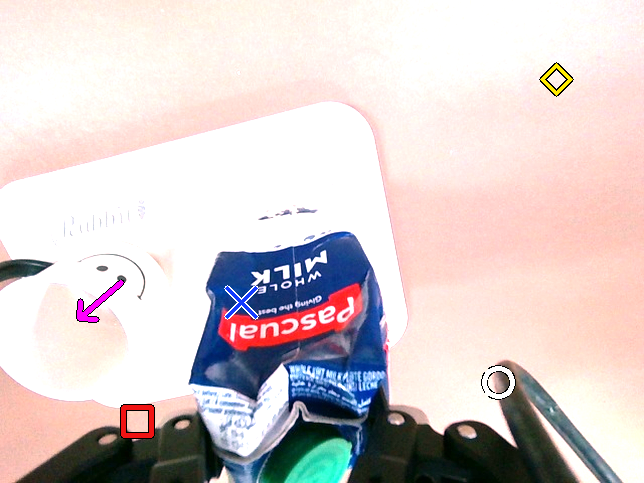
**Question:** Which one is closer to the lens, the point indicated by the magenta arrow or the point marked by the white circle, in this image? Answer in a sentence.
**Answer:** Of the point indicated by the magenta arrow and the point marked by the white circle, the one in front from the camera's view is the point marked by the white circle.

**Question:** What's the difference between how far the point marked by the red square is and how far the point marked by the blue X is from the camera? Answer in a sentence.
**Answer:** The point marked by the red square is farther from the camera than the point marked by the blue X by 25.0cm.

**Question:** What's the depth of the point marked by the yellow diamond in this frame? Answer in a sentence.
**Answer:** The distance from the camera to the point marked by the yellow diamond is 29.3cm.

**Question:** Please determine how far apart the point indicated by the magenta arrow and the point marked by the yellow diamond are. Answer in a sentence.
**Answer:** Going straight from the point indicated by the magenta arrow to the point marked by the yellow diamond covers 41.9cm.

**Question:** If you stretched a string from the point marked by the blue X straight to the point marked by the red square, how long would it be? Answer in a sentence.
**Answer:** The Euclidean distance from the point marked by the blue X to the point marked by the red square measures 33.5cm.

